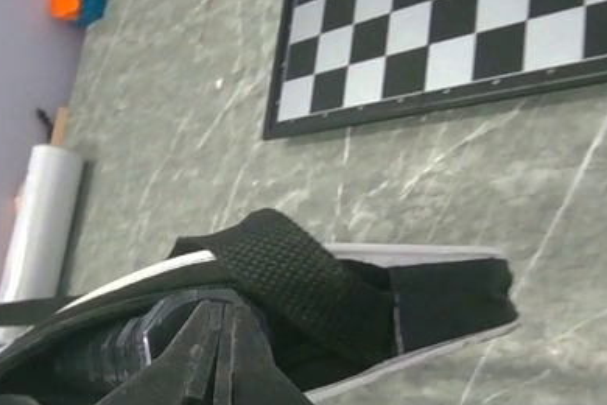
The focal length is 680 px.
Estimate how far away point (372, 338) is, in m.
0.162
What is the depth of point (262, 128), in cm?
62.2
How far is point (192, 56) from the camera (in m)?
0.735
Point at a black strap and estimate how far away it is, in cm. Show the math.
Pixel: (280, 264)
Edge pixels: (276, 313), (317, 242)
Size in pixels = sqrt((317 - 276)^2 + (313 - 242)^2) = 82 px
Physical size ≈ 1.9 cm
Depth = focal length * physical size / size in pixels = 680 * 1.9 / 82 = 15.8 cm
